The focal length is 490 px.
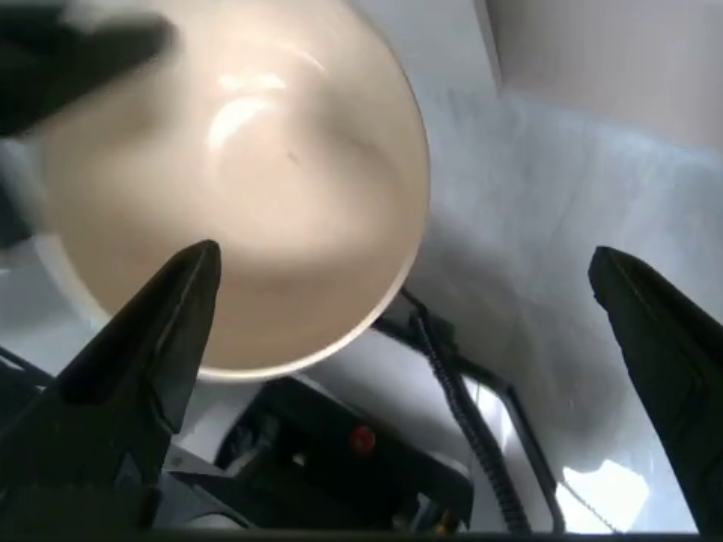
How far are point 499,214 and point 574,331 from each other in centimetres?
20.3

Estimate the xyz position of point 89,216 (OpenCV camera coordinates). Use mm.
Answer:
(-115, -23, 209)

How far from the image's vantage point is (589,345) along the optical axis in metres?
0.700

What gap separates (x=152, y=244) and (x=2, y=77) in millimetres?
84

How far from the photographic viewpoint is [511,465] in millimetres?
513

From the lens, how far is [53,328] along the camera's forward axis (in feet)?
2.375

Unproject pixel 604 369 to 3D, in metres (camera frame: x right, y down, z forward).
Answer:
(0.350, 0.142, 0.695)

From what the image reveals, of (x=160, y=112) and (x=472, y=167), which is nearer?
(x=160, y=112)

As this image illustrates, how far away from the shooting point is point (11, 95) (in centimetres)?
16.8

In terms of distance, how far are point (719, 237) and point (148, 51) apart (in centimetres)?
71.3

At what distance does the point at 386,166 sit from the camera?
22.0 cm

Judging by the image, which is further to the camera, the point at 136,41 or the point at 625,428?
the point at 625,428

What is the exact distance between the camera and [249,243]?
24.5 cm

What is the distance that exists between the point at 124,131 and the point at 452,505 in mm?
503

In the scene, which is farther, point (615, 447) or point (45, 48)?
point (615, 447)

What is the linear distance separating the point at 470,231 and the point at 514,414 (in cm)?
31.8

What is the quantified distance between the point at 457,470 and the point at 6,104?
1.680 ft

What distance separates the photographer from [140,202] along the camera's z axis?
22.5 cm

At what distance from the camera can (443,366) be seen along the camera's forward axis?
519 millimetres

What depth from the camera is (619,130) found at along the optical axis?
2.209 feet

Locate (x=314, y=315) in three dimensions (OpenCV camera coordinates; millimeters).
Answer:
(-22, 20, 226)
